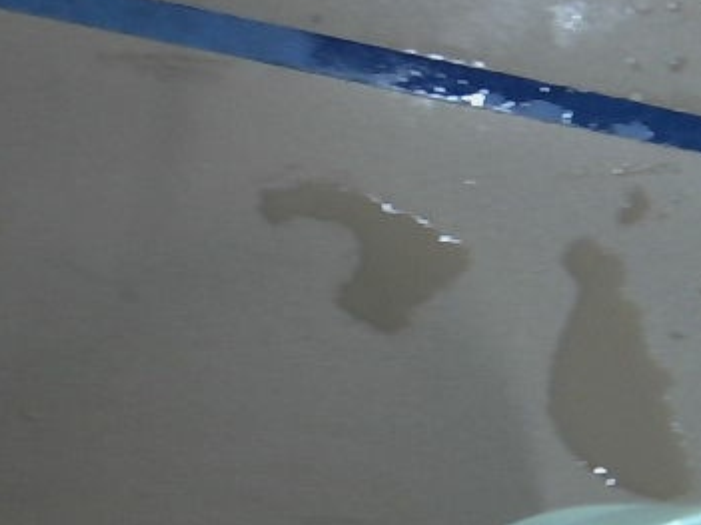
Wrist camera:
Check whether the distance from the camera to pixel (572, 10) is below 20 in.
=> yes
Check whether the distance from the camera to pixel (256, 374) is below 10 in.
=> yes
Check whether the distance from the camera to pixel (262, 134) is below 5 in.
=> no
